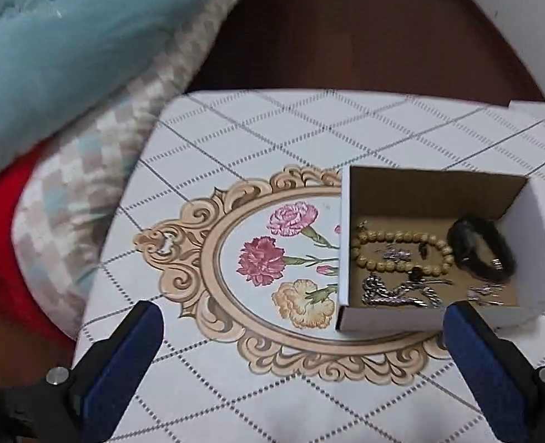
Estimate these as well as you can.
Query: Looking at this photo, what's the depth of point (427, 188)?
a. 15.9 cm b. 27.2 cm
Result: b. 27.2 cm
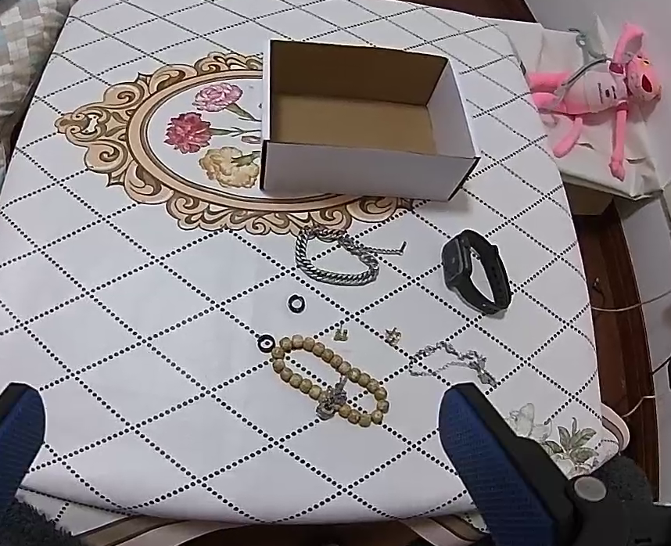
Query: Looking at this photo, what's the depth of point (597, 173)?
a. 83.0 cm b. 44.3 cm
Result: a. 83.0 cm
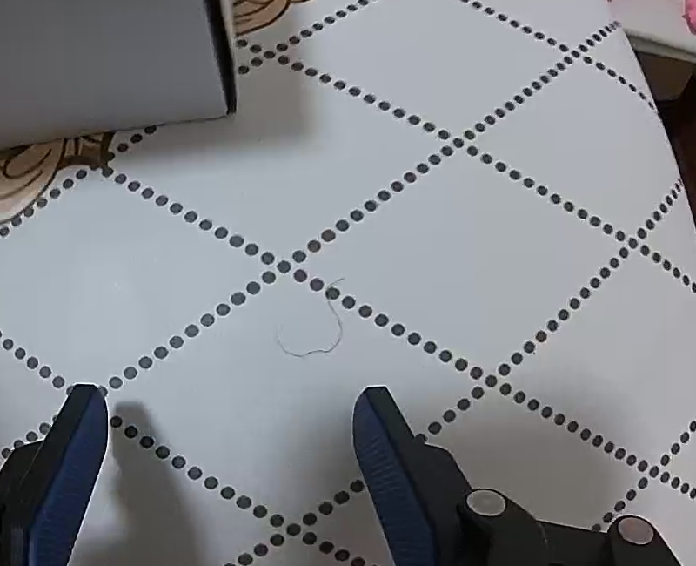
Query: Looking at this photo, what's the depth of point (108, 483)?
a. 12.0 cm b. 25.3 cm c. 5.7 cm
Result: a. 12.0 cm
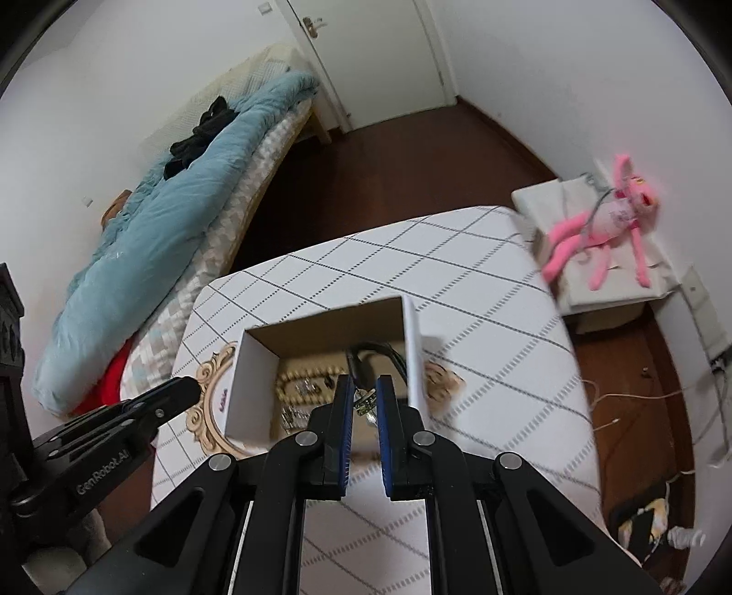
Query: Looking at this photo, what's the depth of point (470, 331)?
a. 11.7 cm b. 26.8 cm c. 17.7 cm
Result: b. 26.8 cm
